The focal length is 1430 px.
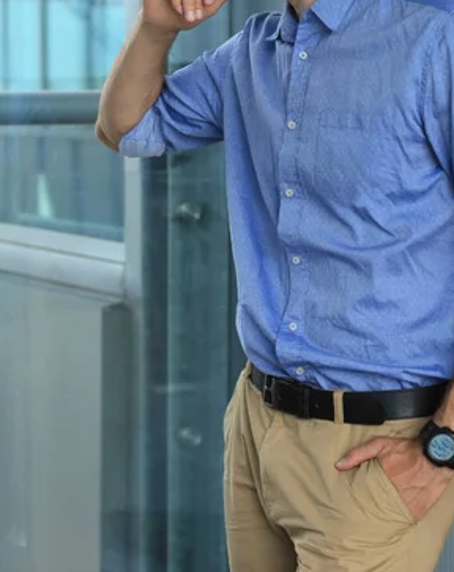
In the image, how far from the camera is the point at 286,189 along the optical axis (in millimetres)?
1847

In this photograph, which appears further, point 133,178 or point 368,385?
point 133,178

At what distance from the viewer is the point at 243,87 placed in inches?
78.3

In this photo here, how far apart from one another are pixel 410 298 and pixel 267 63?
40cm

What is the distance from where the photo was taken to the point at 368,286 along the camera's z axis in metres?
1.80

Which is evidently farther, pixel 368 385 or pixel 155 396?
pixel 155 396

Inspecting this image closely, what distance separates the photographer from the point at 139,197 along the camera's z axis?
2579 millimetres

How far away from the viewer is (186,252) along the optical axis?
263 centimetres

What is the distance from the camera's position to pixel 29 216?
249cm

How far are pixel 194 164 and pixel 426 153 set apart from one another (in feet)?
2.99

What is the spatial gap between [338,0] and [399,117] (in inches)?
7.4

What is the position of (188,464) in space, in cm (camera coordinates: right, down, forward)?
(-7, 33, 268)

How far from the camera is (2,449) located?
2.51m

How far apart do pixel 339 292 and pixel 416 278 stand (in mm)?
100

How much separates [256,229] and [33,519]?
2.80 ft

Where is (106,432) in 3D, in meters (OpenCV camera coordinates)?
(-0.22, 0.26, 2.59)

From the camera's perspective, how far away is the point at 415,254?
70.5 inches

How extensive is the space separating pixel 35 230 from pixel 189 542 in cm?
66

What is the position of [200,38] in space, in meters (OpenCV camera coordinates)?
(-0.05, -0.45, 2.60)

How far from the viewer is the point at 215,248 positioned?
8.67 ft
